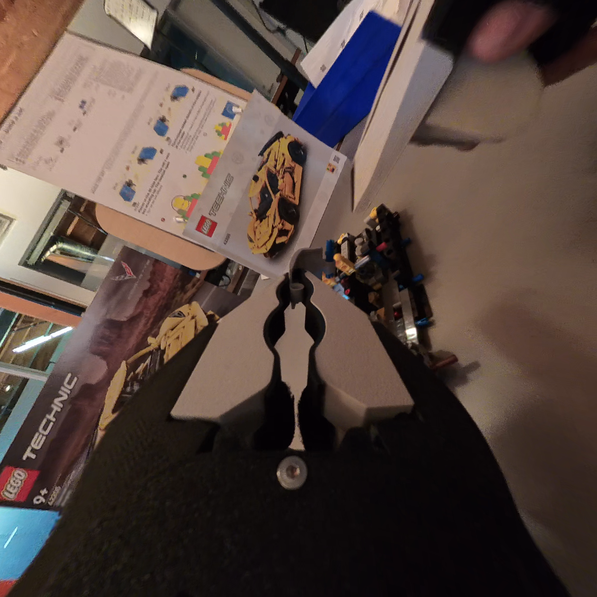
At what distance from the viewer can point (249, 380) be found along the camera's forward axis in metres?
0.073

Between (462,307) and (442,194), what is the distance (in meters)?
0.117

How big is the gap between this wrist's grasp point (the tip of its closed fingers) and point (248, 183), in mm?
317

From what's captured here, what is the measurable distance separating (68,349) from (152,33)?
2629 millimetres

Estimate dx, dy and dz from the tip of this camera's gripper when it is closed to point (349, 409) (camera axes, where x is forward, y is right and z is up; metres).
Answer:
(-0.086, 0.013, -0.044)

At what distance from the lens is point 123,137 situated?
1.449ft

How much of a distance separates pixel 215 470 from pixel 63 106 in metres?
0.686

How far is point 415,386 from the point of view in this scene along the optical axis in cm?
7.2

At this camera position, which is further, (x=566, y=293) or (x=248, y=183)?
(x=248, y=183)

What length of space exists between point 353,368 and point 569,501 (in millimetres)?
111

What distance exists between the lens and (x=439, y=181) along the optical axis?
237 millimetres

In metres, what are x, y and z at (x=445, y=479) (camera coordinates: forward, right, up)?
(0.052, 0.030, -0.037)

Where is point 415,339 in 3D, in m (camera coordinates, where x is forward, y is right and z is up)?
(0.178, 0.083, -0.029)

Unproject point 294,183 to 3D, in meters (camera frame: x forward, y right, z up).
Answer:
(0.438, -0.007, 0.202)

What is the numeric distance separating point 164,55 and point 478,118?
17.002 ft

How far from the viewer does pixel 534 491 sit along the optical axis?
0.108m

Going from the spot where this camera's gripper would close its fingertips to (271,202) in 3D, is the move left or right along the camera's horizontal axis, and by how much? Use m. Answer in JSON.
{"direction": "left", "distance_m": 0.046}

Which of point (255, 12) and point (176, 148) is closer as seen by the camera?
point (176, 148)

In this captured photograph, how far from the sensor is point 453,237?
7.78 inches

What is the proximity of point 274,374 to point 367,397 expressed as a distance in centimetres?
2.7

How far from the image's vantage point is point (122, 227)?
1.394ft

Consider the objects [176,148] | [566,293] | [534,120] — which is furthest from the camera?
[176,148]

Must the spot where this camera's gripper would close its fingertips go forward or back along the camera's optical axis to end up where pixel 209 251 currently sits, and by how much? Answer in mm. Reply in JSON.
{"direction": "forward", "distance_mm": 281}

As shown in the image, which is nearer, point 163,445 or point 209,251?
point 163,445

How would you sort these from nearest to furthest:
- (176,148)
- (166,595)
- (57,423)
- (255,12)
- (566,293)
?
(166,595) → (566,293) → (57,423) → (176,148) → (255,12)

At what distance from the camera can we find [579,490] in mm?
99

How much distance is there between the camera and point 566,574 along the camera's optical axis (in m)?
0.093
